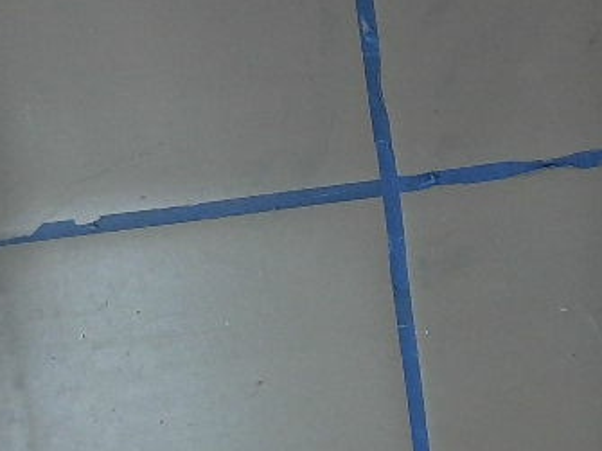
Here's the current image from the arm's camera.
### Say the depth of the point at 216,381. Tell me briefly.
In camera coordinates, the point at 216,381 has a depth of 20.2 inches.

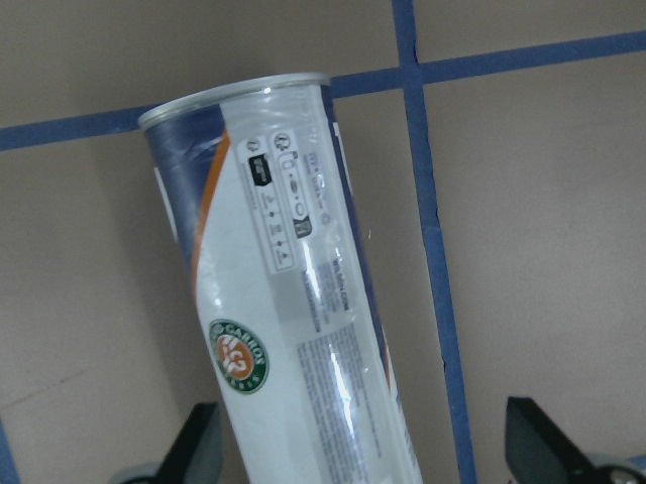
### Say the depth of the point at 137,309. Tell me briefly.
In camera coordinates, the point at 137,309 has a depth of 8.4 inches.

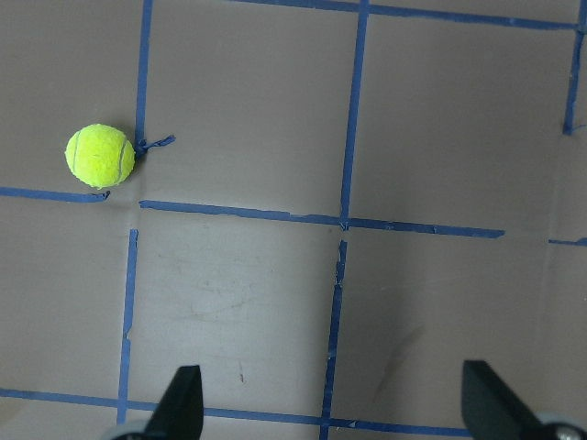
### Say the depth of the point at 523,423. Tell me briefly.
In camera coordinates, the point at 523,423 has a depth of 4.3 inches.

